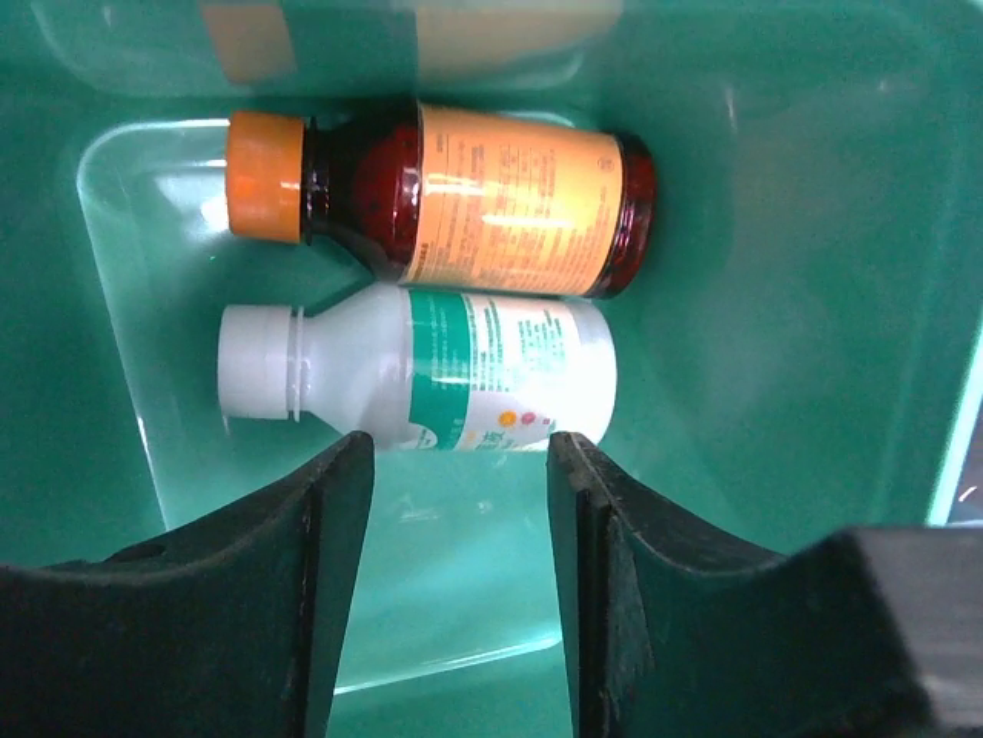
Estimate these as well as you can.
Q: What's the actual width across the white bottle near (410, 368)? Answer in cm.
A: around 4.0 cm
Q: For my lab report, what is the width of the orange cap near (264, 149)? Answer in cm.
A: around 1.6 cm
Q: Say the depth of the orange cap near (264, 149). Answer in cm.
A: around 13.0 cm
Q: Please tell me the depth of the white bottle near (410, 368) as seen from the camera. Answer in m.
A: around 0.144 m
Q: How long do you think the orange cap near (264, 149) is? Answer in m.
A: around 0.027 m
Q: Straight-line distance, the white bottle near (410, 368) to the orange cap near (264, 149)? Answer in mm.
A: around 58 mm
